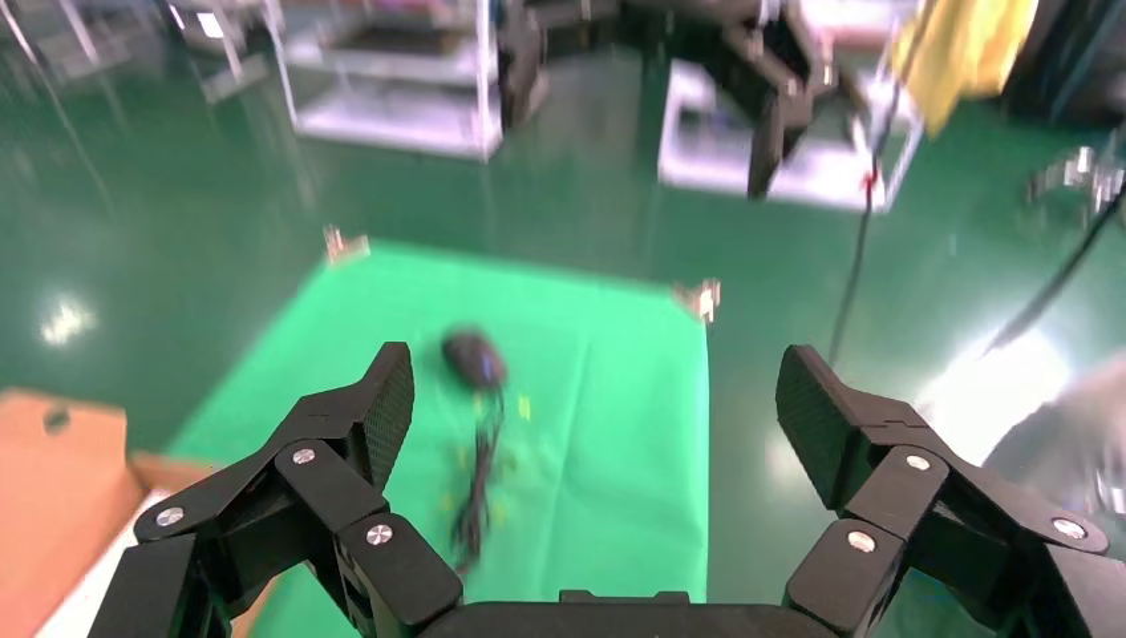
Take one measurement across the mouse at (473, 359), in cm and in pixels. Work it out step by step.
Real size ≈ 5.3 cm
Opposite edges: (457, 374), (492, 344)
Size in the image = √((492 - 457)² + (374 - 344)²) = 46 px
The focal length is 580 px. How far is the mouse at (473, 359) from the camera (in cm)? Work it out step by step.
Distance from the camera = focal length · real size / size in the image = 580 · 5.3 / 46 = 66.8 cm
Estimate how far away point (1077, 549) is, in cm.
8.5
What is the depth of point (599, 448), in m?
0.607
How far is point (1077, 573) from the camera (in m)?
0.081
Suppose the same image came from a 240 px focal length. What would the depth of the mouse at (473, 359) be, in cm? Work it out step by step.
Distance from the camera = focal length · real size / size in the image = 240 · 5.3 / 46 = 27.7 cm
